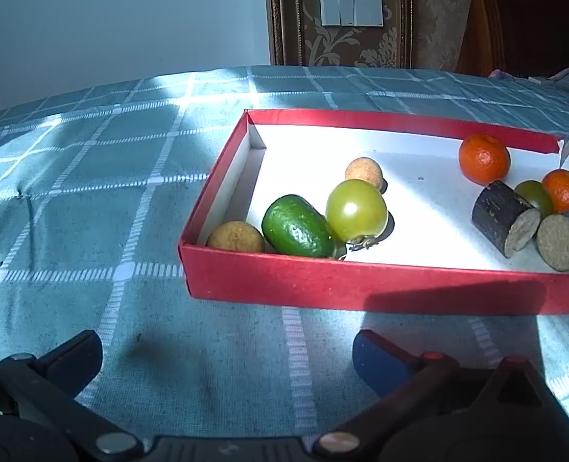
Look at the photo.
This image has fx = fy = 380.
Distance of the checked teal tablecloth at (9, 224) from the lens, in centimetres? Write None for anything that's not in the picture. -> ~23.6 centimetres.
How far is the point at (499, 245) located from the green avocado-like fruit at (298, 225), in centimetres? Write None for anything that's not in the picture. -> ~12.7 centimetres.
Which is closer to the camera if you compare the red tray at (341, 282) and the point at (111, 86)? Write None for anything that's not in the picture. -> The red tray at (341, 282).
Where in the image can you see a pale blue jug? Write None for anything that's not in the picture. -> None
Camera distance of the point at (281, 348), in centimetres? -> ~16.0 centimetres.
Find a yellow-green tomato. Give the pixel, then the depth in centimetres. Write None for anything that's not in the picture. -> (356, 210), 19.8 centimetres
